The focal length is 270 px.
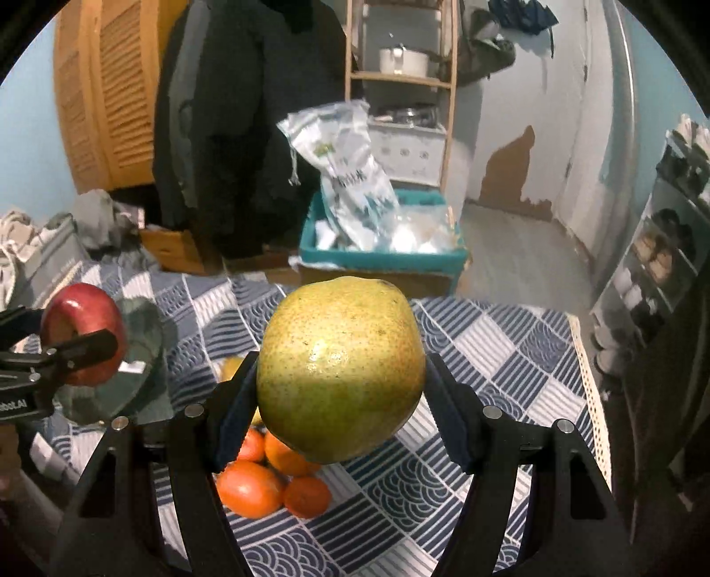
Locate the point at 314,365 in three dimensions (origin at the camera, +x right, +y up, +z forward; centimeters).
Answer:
(-0.9, -2.5, 8.5)

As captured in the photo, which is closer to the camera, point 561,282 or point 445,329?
point 445,329

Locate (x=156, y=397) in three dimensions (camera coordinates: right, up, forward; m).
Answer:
(-0.246, -0.146, 0.278)

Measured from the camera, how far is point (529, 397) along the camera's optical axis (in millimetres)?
286

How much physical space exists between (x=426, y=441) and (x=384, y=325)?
0.255 meters

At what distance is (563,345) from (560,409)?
0.109 metres

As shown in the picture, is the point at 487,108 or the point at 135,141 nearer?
the point at 135,141

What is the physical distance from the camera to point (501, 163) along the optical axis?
1.300 m

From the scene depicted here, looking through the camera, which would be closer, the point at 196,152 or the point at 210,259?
the point at 196,152

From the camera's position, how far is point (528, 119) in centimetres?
106.2

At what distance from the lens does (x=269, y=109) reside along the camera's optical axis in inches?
20.11

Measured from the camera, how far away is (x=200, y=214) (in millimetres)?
612

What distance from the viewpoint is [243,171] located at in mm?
605

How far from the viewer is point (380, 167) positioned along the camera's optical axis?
642 mm

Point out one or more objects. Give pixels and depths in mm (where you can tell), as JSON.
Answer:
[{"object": "apple", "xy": [90, 307]}, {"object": "partly hidden yellow pear", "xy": [231, 369]}, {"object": "green-yellow pear", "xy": [341, 373], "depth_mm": 82}]

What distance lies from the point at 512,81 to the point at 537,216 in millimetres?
896

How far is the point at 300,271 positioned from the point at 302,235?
7.9 centimetres

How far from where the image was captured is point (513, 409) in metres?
0.279
